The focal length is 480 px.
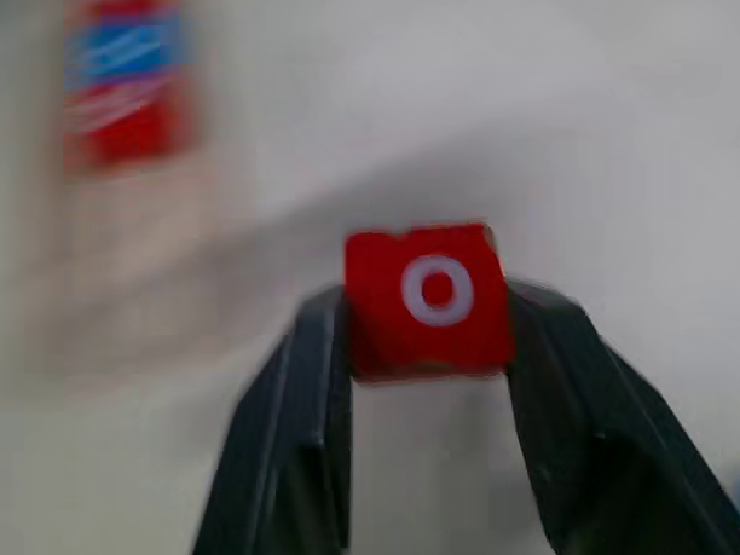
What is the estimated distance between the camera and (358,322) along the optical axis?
0.094 metres

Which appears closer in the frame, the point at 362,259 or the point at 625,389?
the point at 625,389

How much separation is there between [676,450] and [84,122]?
0.186 metres

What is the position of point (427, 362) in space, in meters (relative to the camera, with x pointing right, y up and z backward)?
(0.011, -0.016, -0.090)

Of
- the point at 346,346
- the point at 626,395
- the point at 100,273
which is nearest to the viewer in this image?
the point at 626,395

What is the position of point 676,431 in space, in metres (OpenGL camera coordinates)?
(0.041, -0.021, -0.063)

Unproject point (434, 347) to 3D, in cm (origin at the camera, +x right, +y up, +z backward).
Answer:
(1.2, -1.3, -9.0)

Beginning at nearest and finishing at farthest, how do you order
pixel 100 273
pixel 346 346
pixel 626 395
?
1. pixel 626 395
2. pixel 346 346
3. pixel 100 273

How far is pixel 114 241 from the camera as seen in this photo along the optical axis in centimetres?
14.9

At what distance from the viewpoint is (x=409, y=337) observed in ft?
0.300

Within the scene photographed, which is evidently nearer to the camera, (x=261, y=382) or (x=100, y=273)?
(x=261, y=382)

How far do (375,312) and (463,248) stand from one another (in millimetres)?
22

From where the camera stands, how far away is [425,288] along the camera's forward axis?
0.095 m

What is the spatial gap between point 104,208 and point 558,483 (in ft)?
0.496

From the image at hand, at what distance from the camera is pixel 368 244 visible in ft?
0.329

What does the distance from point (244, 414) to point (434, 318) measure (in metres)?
0.041

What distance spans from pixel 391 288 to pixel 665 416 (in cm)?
5.0

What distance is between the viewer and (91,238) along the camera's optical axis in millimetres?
149

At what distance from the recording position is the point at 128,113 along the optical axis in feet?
0.539

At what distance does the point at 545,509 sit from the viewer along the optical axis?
0.074 metres

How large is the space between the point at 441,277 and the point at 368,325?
1.8 centimetres

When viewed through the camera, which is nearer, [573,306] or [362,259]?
[573,306]

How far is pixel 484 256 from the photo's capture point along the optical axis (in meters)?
0.096
